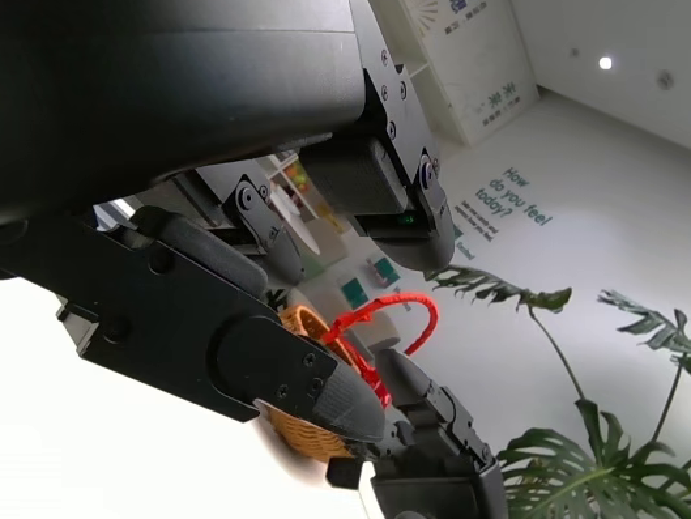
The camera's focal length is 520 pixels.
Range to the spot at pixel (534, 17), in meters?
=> About 3.510 m.
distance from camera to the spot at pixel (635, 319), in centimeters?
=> About 259.8 cm.
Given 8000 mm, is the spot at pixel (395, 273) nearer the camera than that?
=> Yes.
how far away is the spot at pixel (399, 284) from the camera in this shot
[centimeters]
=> About 366.2 cm.
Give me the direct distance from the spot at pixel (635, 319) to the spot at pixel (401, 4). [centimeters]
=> About 246.8 cm.
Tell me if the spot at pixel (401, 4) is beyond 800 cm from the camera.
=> No.
